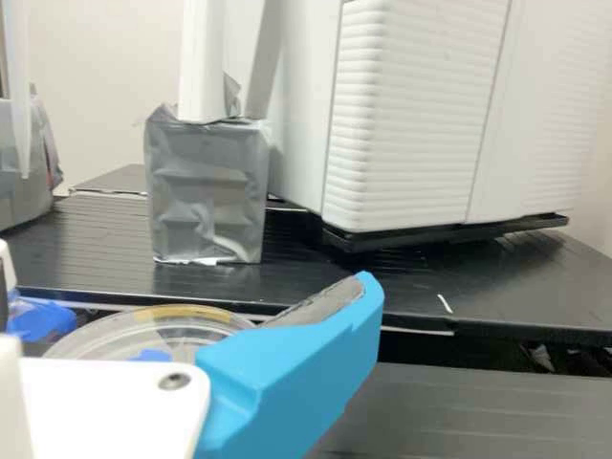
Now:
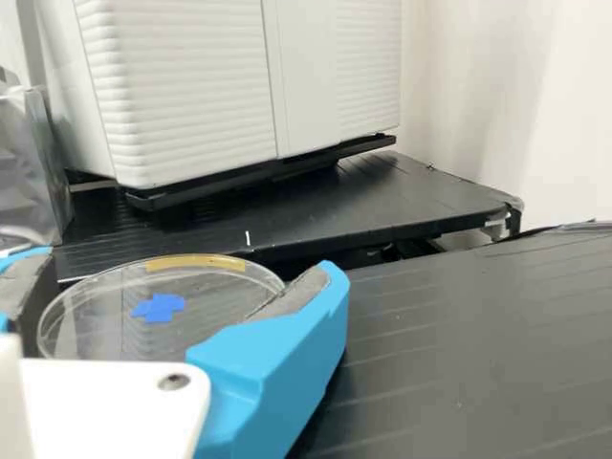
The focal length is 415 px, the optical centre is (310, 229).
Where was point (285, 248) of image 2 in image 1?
[488, 324]
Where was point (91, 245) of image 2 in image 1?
[285, 270]
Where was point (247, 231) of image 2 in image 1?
[439, 294]
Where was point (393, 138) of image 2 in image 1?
[565, 219]
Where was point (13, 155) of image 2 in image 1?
[246, 178]
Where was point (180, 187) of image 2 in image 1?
[376, 235]
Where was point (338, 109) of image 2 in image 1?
[529, 184]
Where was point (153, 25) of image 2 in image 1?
[404, 88]
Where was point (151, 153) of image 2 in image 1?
[367, 201]
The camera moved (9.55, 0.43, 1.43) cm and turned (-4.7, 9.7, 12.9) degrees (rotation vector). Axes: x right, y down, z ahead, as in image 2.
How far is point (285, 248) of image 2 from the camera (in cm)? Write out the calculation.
In image 1: (488, 324)
Lens distortion: small
Without the rotation = (488, 324) rotated by (4.7, -9.7, -12.9) degrees = (420, 253)
Parallax in x = 420 - 285 = 135 px
Pixels from centre = 420 - 310 = 110 px
Depth = (focal length · move right - pixels from centre · move ahead) / parallax = (415 · 9.55 - 110 · 1.43) / 135 = (3963.25 - 157.3) / 135 = 3805.95 / 135 = 28.2 cm
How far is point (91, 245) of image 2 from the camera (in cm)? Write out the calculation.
In image 1: (285, 270)
Lens distortion: small
Without the rotation = (285, 270) rotated by (4.7, -9.7, -12.9) degrees = (220, 249)
Parallax in x = 220 - 91 = 129 px
Pixels from centre = 220 - 310 = -90 px
Depth = (focal length · move right - pixels from centre · move ahead) / parallax = (415 · 9.55 - (-90) · 1.43) / 129 = (3963.25 - (-128.7)) / 129 = 4091.95 / 129 = 31.7 cm
